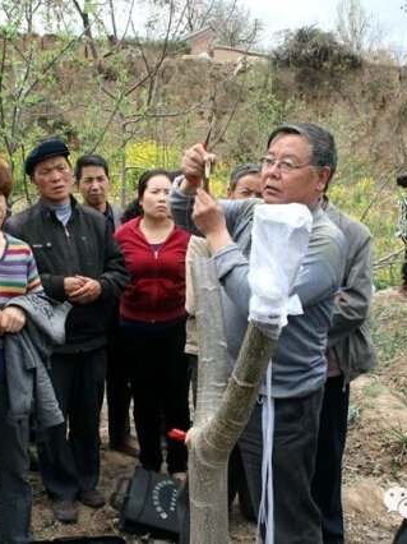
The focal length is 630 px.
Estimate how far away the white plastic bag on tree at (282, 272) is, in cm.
98.8
